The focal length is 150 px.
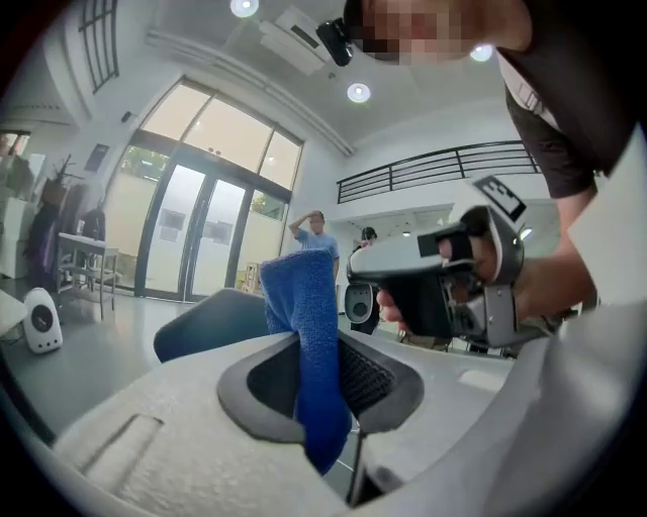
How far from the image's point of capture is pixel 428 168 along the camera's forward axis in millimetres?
2510

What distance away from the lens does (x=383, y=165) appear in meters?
3.246

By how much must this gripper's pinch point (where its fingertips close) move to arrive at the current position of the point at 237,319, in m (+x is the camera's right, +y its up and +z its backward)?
(-0.207, -0.095, -0.208)

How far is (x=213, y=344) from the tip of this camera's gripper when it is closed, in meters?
0.358

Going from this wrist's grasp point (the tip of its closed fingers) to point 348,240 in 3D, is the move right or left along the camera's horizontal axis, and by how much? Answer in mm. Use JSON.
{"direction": "right", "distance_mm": 822}

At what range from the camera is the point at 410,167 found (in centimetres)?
276.2

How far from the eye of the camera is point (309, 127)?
335.8cm

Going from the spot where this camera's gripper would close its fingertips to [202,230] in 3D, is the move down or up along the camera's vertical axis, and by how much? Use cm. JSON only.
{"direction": "up", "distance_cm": 50.6}

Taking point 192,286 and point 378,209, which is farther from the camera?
point 378,209

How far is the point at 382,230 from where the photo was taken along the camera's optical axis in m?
4.748

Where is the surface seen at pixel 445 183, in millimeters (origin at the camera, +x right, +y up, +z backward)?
(2223, 1323, -2143)

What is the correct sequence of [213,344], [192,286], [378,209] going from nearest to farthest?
[213,344], [192,286], [378,209]

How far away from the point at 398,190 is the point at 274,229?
2.777 meters

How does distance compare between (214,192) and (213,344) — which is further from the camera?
(214,192)

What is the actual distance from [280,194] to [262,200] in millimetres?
456

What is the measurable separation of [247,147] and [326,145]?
2.261 meters

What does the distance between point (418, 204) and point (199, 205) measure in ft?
12.874

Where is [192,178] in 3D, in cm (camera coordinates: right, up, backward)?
(-225.8, 138.0, -202.7)

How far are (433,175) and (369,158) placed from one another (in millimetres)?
1808

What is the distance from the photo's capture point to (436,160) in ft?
7.808

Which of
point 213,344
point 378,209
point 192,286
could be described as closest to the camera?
point 213,344

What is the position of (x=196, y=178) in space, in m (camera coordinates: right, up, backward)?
(-2.207, 1.392, -2.077)

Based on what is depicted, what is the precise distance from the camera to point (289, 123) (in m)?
3.089

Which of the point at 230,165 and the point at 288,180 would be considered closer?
the point at 230,165

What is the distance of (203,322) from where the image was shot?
29.6cm

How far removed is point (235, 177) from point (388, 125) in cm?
405.6

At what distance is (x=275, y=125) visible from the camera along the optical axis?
3040 mm
